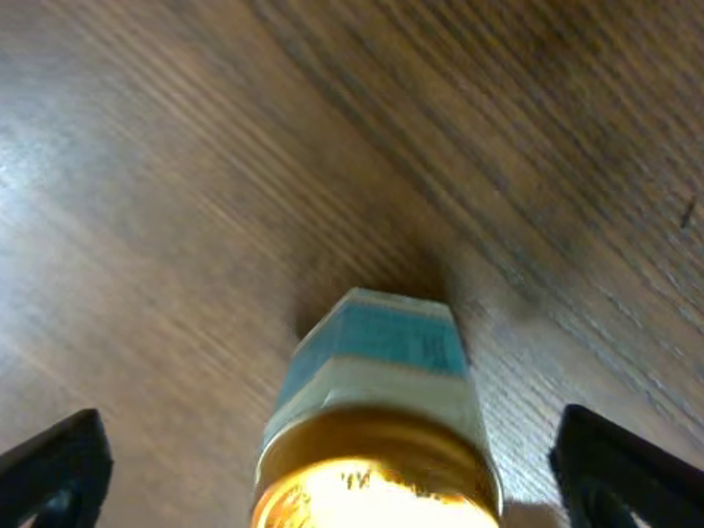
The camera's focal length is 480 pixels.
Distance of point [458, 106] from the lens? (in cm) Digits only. 9.4
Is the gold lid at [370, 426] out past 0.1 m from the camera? No.
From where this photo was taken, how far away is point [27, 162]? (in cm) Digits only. 10.8
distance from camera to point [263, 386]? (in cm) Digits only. 12.5
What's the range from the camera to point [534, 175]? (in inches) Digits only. 3.8
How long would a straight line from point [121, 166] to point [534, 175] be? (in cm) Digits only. 9.0
